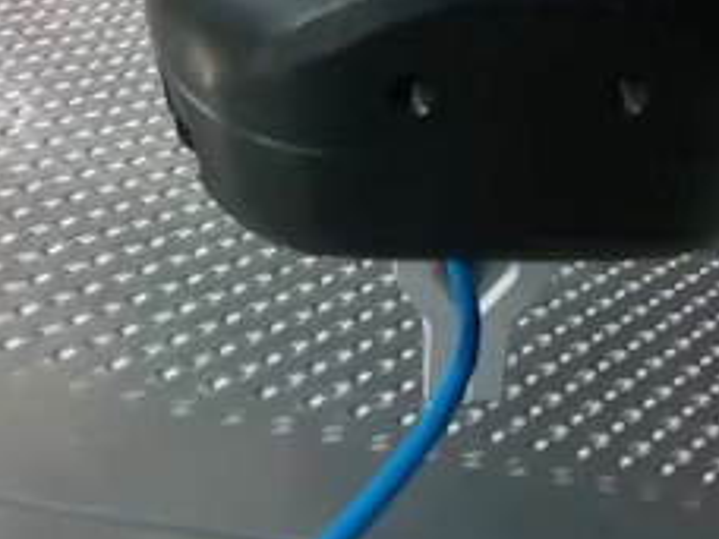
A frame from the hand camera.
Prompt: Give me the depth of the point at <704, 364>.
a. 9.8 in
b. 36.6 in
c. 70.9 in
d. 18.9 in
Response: d.

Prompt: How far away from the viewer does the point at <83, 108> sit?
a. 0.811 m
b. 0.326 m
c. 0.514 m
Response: c.

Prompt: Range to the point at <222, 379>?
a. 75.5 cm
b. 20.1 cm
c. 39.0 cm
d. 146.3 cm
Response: c.

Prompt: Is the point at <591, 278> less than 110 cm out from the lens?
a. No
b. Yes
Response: b.

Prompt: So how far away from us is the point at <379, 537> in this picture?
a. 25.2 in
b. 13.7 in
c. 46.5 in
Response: b.

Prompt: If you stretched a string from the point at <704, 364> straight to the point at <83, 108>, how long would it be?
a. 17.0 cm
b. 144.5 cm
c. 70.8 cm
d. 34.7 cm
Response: d.

